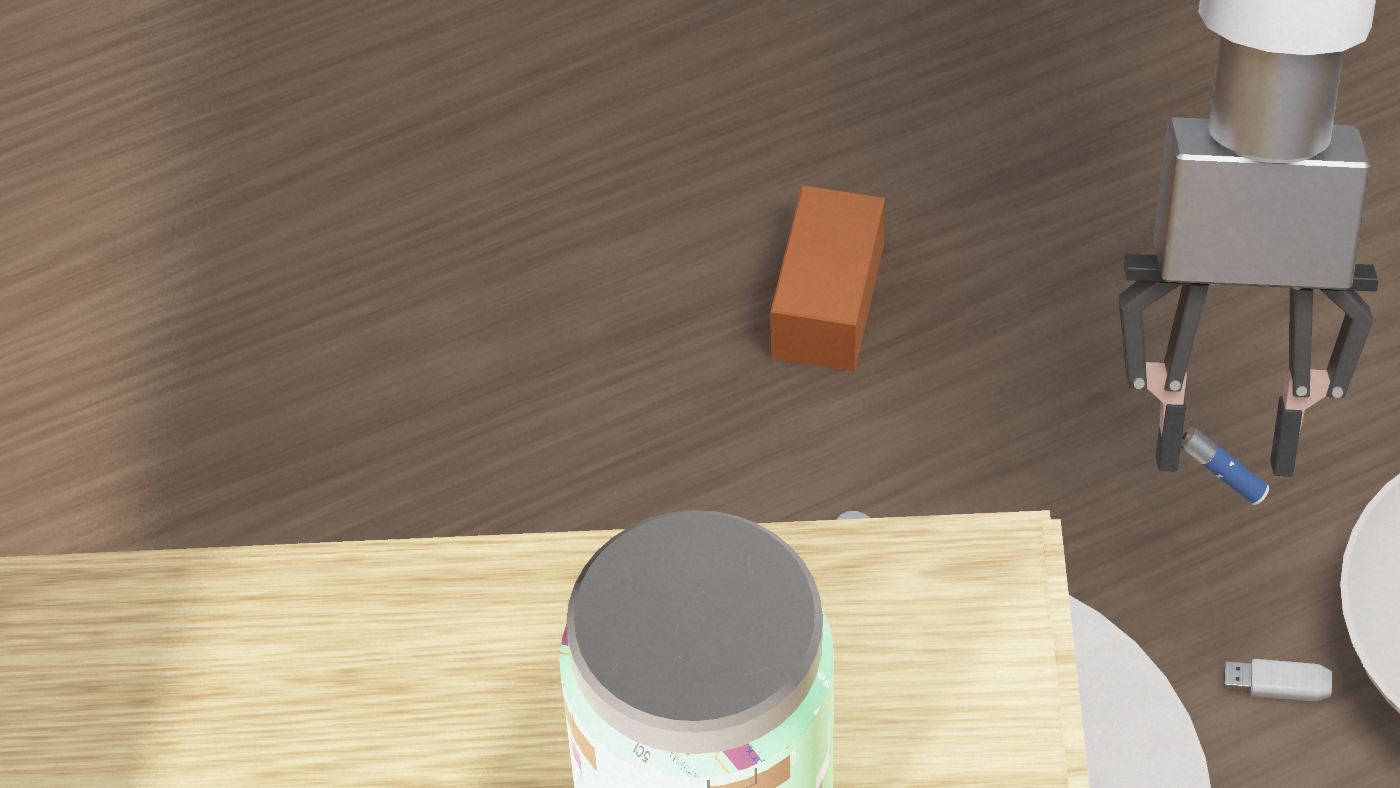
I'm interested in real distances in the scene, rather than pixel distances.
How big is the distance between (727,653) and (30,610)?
0.854 feet

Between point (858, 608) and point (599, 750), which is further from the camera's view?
point (858, 608)

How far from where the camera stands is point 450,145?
1787 millimetres

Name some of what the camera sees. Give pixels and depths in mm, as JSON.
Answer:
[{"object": "battery", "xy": [1224, 466], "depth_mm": 1499}, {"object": "USB stick", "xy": [1279, 679], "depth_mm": 1593}]

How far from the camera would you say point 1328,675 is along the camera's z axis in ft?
5.231

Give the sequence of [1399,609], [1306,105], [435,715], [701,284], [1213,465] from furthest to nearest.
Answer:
[701,284], [1399,609], [1213,465], [1306,105], [435,715]

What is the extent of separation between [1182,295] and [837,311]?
24.8 centimetres

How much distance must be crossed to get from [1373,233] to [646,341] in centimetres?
36.1

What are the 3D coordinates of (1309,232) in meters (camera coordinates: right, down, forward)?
(0.246, -0.065, 1.428)

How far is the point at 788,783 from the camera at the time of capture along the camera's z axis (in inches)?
34.85

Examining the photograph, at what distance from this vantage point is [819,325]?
167.7cm

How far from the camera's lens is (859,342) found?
1.702 metres

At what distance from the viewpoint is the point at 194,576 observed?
103.2 centimetres

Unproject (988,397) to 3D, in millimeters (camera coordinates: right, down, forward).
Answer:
(138, 2, 1693)

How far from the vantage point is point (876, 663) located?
3.311 ft

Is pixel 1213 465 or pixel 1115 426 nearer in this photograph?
pixel 1213 465

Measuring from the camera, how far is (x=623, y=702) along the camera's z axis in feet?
2.802

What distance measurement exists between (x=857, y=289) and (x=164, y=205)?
35.7 cm
